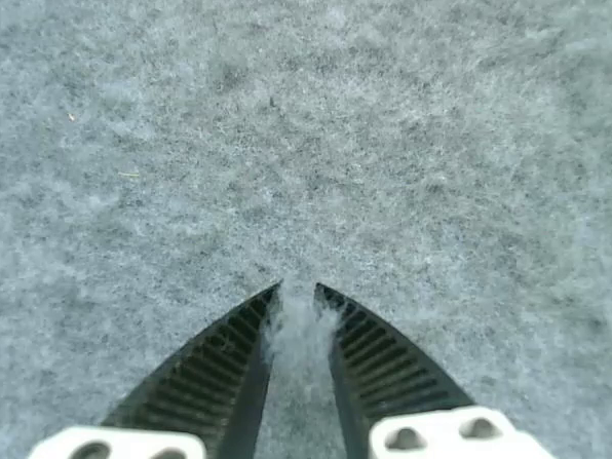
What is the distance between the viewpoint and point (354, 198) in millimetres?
142

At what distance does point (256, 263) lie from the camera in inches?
5.57

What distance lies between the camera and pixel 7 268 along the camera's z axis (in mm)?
144

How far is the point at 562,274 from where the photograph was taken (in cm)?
13.8

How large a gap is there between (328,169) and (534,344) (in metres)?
0.080

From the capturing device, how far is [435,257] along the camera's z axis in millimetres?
140

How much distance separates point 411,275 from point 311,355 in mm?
38

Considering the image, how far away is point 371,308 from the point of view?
139 millimetres

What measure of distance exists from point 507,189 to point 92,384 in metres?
0.138

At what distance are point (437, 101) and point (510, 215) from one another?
0.042m

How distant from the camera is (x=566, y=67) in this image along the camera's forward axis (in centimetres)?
14.4

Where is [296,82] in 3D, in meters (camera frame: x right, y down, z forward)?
(-0.003, -0.047, 0.147)

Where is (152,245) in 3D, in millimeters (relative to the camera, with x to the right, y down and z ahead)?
(-47, 5, 143)

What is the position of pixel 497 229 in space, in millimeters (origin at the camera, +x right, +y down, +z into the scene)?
(58, 0, 140)

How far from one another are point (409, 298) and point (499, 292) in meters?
0.027

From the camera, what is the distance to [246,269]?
0.141 m

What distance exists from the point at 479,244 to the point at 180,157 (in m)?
0.096

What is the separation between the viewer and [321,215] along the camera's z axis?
14.2 centimetres
